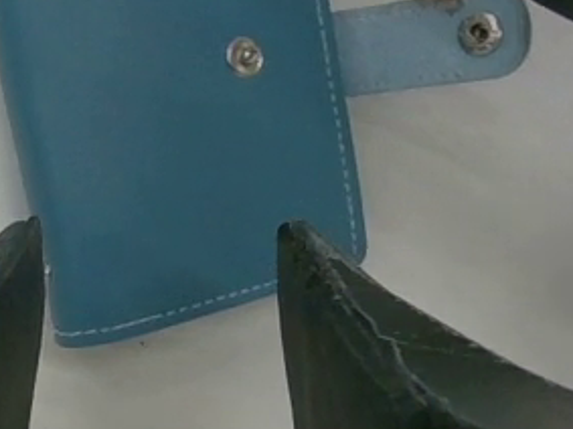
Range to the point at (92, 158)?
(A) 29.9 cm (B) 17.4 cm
(B)

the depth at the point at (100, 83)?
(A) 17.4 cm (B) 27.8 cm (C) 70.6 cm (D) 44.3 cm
(A)

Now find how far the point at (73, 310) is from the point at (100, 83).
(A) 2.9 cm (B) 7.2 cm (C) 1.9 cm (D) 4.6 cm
(D)

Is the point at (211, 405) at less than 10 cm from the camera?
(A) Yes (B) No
(B)

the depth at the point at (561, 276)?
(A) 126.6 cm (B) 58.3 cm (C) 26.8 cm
(C)

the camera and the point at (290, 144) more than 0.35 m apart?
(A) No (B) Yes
(A)

